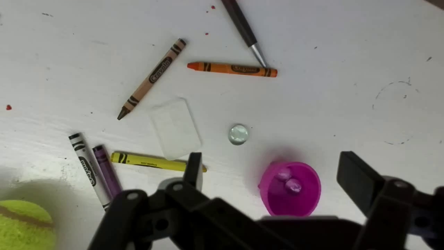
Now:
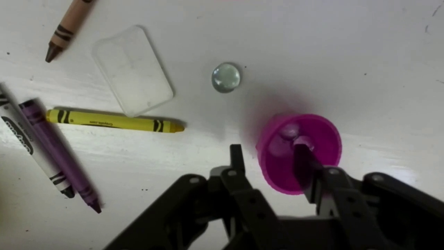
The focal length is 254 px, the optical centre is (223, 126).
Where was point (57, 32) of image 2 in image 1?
[129, 100]
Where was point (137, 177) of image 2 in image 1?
hidden
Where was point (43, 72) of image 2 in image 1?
[112, 126]
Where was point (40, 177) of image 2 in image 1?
[95, 205]
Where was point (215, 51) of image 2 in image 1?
[232, 116]
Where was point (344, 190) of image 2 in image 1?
on the gripper
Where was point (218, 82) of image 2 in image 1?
[232, 137]
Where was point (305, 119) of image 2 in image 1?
[294, 166]
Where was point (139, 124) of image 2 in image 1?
[175, 166]
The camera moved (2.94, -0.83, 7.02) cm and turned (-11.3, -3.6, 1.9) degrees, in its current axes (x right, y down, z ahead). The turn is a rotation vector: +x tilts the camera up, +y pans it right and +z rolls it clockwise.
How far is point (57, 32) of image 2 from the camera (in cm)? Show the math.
Match in image 1: (129, 100)
Lens distortion: small
With the camera's turn undone = (129, 100) rotated by (11.3, 3.6, -1.9) degrees = (142, 52)
Disparity in x = 142 - 57 = 85 px
Pixels from centre = 142 - 223 = -81 px
Depth = (focal length * move right - pixels from centre * move ahead) / disparity = (254 * 2.94 - (-81) * 7.02) / 85 = (746.76 - (-568.62)) / 85 = 1315.38 / 85 = 15.5 cm
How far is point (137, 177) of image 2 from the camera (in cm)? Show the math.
Match in image 1: hidden, so can't triangulate
Depth: about 19.9 cm
